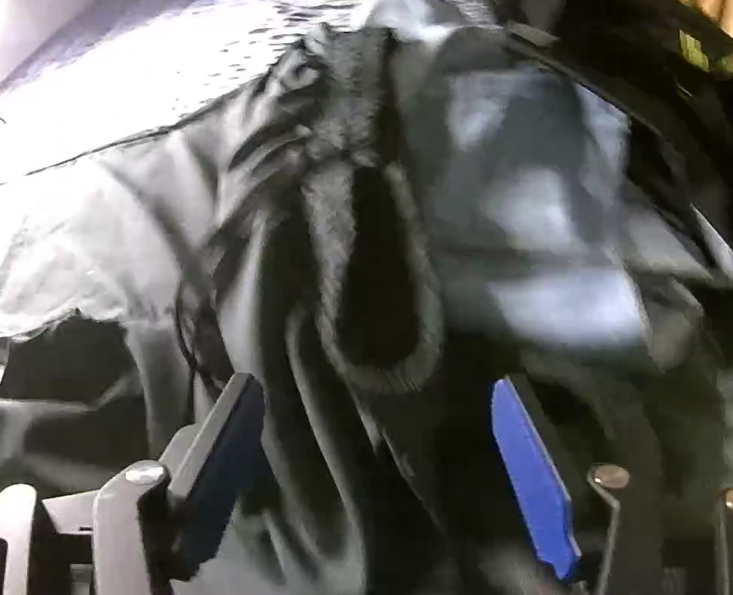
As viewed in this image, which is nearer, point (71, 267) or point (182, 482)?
point (182, 482)

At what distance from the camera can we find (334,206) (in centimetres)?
22.5

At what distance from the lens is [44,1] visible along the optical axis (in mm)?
916

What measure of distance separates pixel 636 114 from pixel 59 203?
1.737ft

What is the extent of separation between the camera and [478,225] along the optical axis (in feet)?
0.76

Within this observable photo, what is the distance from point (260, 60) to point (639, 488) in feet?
1.99

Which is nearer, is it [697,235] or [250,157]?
[697,235]

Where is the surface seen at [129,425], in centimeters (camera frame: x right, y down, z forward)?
(-14.7, 8.2, 25.8)

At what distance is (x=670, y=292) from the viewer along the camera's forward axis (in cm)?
19.4

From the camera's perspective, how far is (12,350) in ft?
0.91

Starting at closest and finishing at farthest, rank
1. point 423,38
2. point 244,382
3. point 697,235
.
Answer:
1. point 244,382
2. point 697,235
3. point 423,38

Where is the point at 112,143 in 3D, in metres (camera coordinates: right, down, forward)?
(-0.301, -0.175, 0.471)

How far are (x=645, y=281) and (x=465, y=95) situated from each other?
153 mm

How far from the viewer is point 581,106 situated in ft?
0.81

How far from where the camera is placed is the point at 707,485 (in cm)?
18.7

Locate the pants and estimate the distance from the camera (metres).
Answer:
(70, 228), 0.388 metres

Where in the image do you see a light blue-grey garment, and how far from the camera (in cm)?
(540, 207), 23.1 cm

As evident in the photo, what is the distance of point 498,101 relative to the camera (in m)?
0.26

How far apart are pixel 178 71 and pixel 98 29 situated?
0.60 metres
